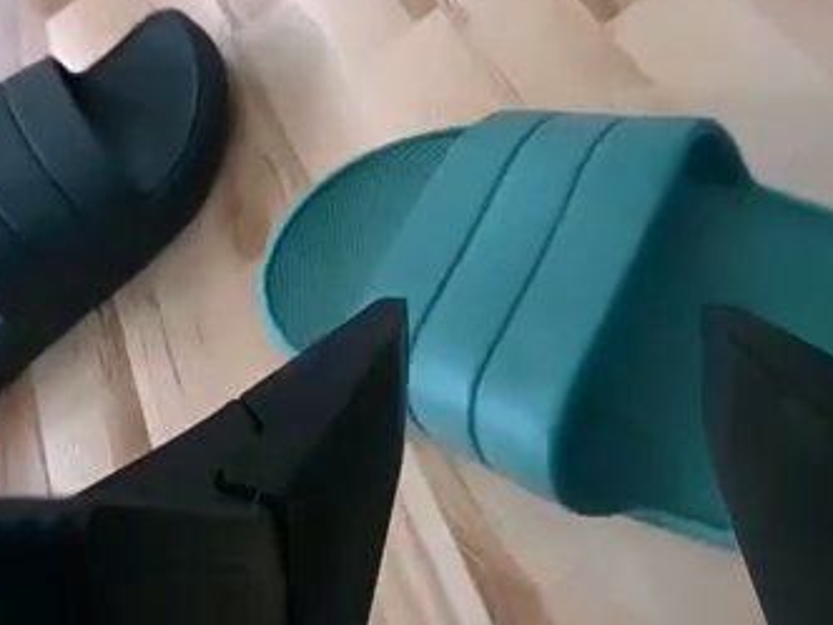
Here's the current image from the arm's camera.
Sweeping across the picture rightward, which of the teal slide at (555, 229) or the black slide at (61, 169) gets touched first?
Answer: the black slide
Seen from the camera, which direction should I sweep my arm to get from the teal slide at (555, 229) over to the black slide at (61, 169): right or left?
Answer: left
